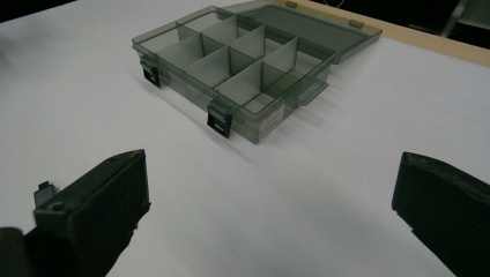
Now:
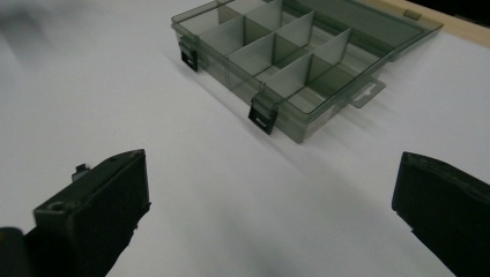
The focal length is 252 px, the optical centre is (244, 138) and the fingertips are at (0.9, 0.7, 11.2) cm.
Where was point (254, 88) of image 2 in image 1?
[210, 96]
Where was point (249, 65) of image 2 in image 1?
[206, 76]
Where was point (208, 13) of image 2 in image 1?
[168, 33]
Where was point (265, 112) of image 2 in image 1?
[220, 117]
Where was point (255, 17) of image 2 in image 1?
[211, 34]
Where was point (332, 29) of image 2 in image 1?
[284, 40]
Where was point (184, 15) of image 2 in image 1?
[144, 36]
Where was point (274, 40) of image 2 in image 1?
[228, 53]
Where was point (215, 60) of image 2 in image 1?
[175, 75]
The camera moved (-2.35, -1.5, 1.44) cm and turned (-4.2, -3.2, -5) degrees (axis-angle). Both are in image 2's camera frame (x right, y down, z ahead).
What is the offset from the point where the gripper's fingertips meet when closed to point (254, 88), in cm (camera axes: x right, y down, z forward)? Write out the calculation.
Same point in image 1: (210, 96)
Lens distortion: small
Without the rotation = (210, 96) rotated by (4.2, 3.2, 5) degrees = (228, 75)
Shift in x = 228 - 254 = -26 px
Pixels from centre = 228 - 244 = -16 px
Depth = (focal length * move right - pixels from centre * move ahead) / shift = (252 * (-2.35) - (-16) * 1.44) / (-26) = (-592.2 - (-23.04)) / (-26) = -569.16 / (-26) = 21.9 cm
Right of the camera = (x - centre x) * depth / focal length = (254 - 244) * 21.9 / 252 = 0.9 cm
Down from the camera = (y - centre y) * depth / focal length = (88 - 138) * 21.9 / 252 = -4.3 cm
Offset = (right, down, depth) - fingertips = (0.9, -4.3, 21.9) - (0.9, 0.7, 11.2) = (0.0, -5.0, 10.7) cm
Between the fingers? no
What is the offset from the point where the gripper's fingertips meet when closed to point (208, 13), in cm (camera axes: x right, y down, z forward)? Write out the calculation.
Same point in image 1: (168, 33)
Lens distortion: small
Without the rotation = (168, 33) rotated by (4.2, 3.2, 5) degrees = (191, 6)
Shift in x = 191 - 208 = -17 px
Pixels from centre = 191 - 244 = -53 px
Depth = (focal length * move right - pixels from centre * move ahead) / shift = (252 * (-2.35) - (-53) * 1.44) / (-17) = (-592.2 - (-76.32)) / (-17) = -515.88 / (-17) = 30.3 cm
Right of the camera = (x - centre x) * depth / focal length = (208 - 244) * 30.3 / 252 = -4.3 cm
Down from the camera = (y - centre y) * depth / focal length = (13 - 138) * 30.3 / 252 = -15.0 cm
Offset = (right, down, depth) - fingertips = (-4.3, -15.0, 30.3) - (0.9, 0.7, 11.2) = (-5.2, -15.7, 19.1) cm
Between the fingers? no
